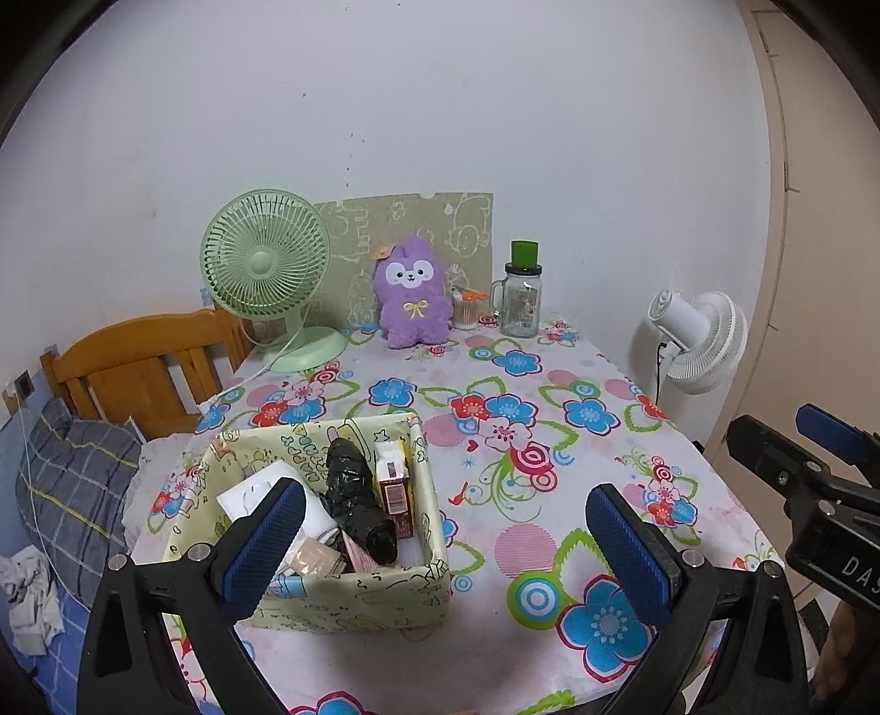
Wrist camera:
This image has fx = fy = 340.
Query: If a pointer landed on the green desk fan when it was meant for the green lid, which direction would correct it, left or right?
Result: Right.
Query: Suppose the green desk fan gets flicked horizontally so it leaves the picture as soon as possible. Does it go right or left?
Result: Left.
